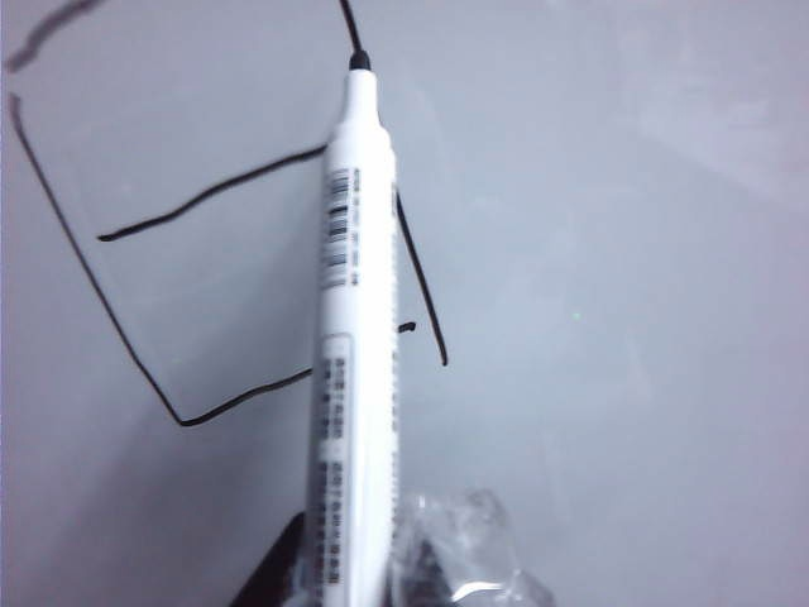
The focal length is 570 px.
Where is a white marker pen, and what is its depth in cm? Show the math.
Pixel: (354, 316)
Edge pixels: (318, 326), (395, 330)
Size in the image = sqrt((395 - 318)^2 + (330 - 326)^2) = 77 px
Real size: about 1.4 cm
Depth = focal length * real size / size in the image = 570 * 1.4 / 77 = 10.4 cm
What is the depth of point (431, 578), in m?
0.084
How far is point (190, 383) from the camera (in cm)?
19.3
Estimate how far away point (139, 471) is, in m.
0.208
